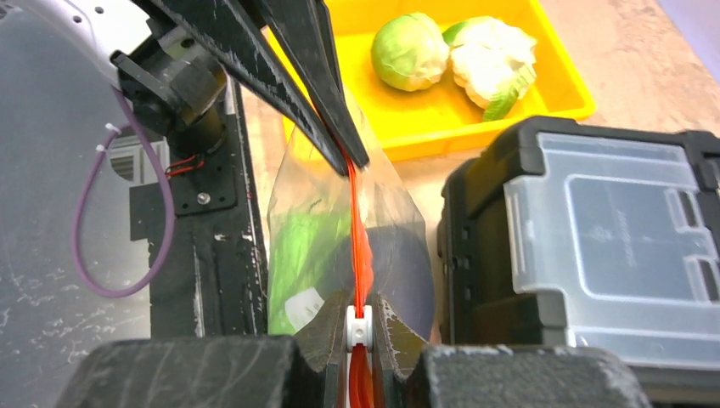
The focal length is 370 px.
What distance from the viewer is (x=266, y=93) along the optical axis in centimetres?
12.6

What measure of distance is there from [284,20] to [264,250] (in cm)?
32.6

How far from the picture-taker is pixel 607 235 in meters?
0.218

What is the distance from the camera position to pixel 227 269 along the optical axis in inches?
15.61

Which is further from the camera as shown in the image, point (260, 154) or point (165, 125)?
point (260, 154)

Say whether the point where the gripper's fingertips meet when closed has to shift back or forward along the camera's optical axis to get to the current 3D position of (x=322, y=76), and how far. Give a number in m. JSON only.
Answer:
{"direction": "back", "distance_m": 0.021}

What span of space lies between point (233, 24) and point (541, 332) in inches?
7.83

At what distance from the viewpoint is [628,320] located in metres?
0.199

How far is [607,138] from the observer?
0.247 metres

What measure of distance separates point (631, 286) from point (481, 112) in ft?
1.110

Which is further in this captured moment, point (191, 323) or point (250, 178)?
point (250, 178)

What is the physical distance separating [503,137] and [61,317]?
44.2 centimetres

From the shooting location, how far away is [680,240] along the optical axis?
221 mm

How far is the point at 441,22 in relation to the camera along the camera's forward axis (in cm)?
55.4

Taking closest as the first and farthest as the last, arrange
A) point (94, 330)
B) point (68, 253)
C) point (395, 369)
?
1. point (395, 369)
2. point (94, 330)
3. point (68, 253)

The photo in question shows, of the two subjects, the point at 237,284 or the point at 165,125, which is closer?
the point at 165,125

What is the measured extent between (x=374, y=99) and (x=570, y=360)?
491mm

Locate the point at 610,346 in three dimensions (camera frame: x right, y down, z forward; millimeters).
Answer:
(129, 73, 193)

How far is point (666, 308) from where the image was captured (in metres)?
0.203

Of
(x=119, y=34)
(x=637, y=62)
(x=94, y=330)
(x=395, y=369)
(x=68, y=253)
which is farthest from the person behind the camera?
(x=637, y=62)

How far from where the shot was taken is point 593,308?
20.0 centimetres

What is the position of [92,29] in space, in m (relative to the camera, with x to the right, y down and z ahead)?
(-0.228, -0.149, 0.303)

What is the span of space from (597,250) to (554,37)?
1.263 feet

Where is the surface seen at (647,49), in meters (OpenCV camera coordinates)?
(0.447, -0.252, 0.578)

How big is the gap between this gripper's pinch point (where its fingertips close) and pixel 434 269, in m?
0.278

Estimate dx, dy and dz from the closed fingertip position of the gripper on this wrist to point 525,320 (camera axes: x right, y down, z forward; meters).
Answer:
(0.091, 0.026, 0.058)

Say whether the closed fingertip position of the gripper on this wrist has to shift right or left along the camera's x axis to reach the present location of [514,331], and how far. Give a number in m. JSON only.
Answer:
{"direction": "right", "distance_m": 0.088}
